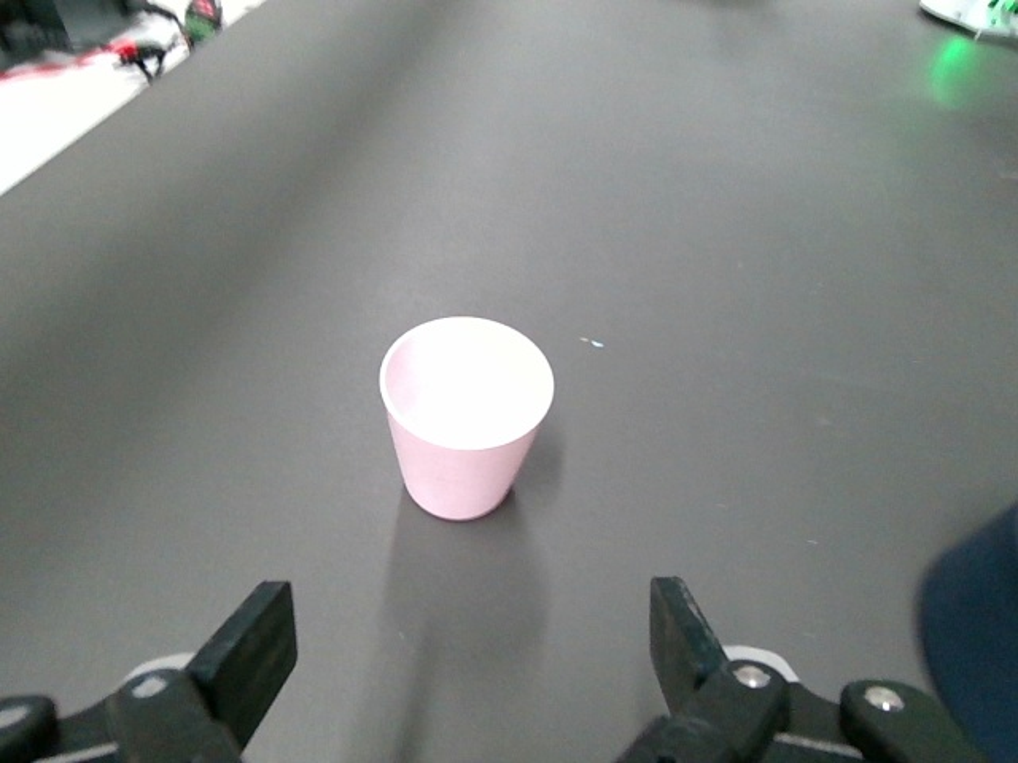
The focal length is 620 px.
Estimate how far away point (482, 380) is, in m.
0.308
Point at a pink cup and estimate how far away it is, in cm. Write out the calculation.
Position in the image: (468, 415)
Endpoints: (411, 497), (496, 322)
Span in pixels = √((496 - 411)² + (497 - 322)²) = 195 px
Real span ≈ 9.5 cm
Distance = focal length · real span / span in pixels = 620 · 9.5 / 195 = 30.2 cm
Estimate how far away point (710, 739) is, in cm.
8.3
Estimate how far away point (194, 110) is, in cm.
53.5
